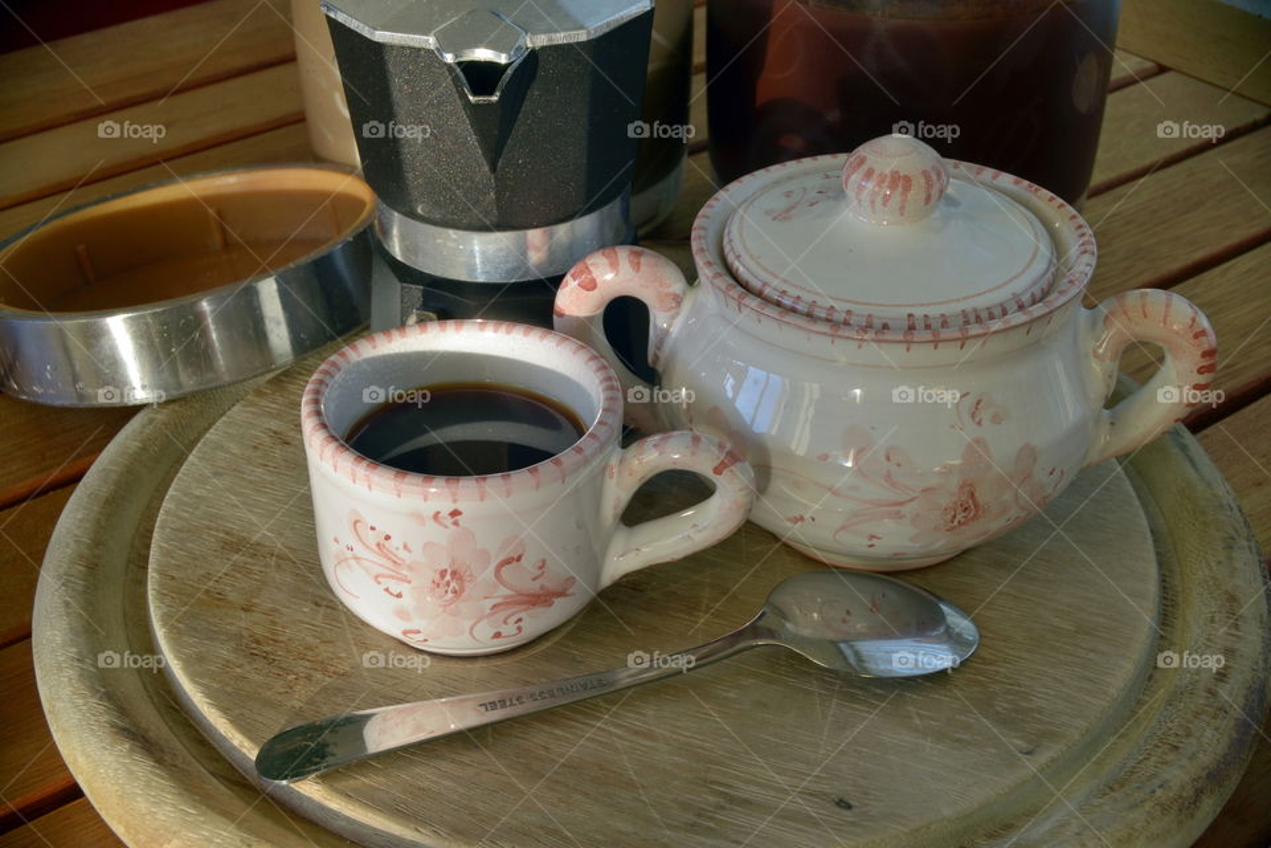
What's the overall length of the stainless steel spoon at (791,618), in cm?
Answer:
13.8
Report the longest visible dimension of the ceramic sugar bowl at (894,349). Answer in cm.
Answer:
12.5
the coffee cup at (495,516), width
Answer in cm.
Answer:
6.2
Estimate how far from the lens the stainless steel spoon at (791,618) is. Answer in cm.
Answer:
38.2
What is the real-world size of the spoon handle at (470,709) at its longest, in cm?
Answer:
9.7
